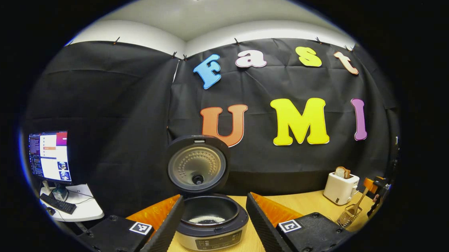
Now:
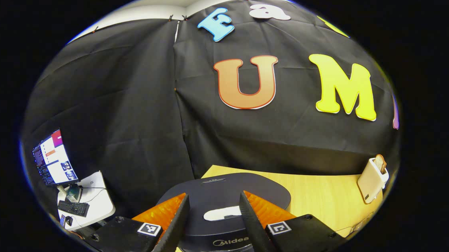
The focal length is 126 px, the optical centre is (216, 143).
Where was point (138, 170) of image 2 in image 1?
[125, 191]
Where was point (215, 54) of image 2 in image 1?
[203, 100]
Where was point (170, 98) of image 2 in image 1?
[162, 133]
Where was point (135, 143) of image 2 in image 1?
[127, 167]
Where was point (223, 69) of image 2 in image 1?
[207, 115]
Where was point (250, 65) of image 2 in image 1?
[227, 113]
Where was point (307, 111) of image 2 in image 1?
[267, 146]
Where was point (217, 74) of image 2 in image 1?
[202, 119]
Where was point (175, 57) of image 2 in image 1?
[171, 97]
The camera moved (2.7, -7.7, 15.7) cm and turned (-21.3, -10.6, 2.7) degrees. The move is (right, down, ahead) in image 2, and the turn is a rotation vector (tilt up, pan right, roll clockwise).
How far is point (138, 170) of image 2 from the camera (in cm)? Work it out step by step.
Match in image 1: (125, 191)
Lens distortion: too large to triangulate
Depth: about 69.9 cm
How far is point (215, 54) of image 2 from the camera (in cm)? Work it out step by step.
Match in image 1: (203, 100)
Lens distortion: too large to triangulate
Depth: about 52.2 cm
